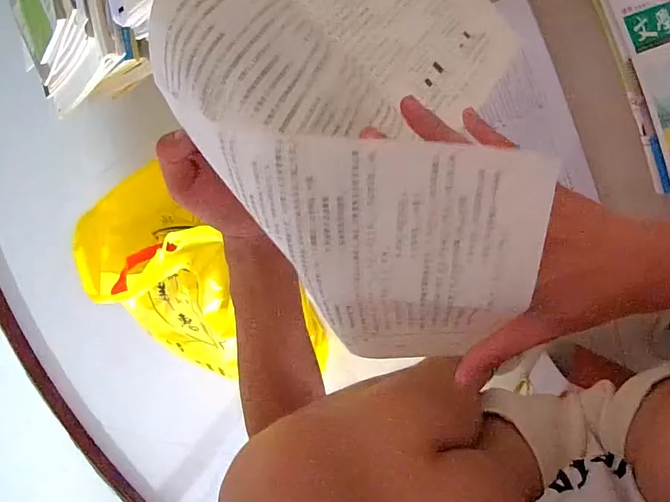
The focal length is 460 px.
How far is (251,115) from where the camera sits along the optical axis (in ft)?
0.690

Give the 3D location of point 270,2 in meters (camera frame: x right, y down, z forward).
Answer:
(-0.048, -0.148, 0.252)

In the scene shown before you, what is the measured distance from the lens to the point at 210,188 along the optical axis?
0.314 meters

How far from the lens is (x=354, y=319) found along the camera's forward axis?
11.12 inches

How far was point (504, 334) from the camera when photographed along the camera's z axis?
0.252m

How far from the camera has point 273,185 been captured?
0.723ft

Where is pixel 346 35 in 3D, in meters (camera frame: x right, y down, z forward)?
(0.002, -0.162, 0.324)

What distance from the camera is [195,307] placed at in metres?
0.700

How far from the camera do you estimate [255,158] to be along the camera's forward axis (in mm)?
215

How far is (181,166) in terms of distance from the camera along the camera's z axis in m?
0.298

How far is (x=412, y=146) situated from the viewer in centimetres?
20.1
